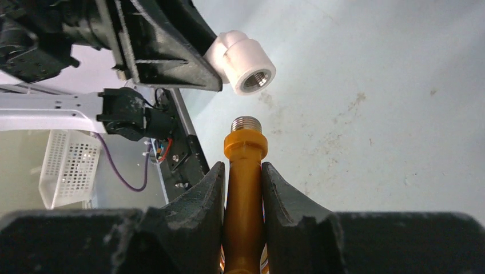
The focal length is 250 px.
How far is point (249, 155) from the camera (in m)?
0.140
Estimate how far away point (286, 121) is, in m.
0.363
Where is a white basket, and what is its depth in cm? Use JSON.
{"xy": [70, 165], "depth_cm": 73.8}
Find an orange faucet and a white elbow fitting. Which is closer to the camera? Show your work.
Orange faucet: at (245, 142), depth: about 14.3 cm
White elbow fitting: at (236, 56), depth: about 19.0 cm
Depths: 14.3 < 19.0
Answer: orange faucet
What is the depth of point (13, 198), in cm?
122.4
